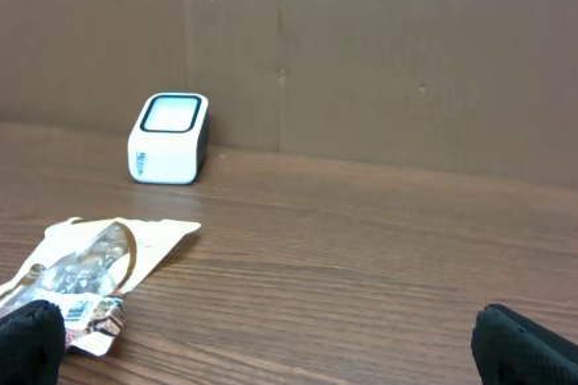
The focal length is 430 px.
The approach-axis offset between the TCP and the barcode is 16.0 centimetres.
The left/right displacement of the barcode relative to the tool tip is 13.7 centimetres left.
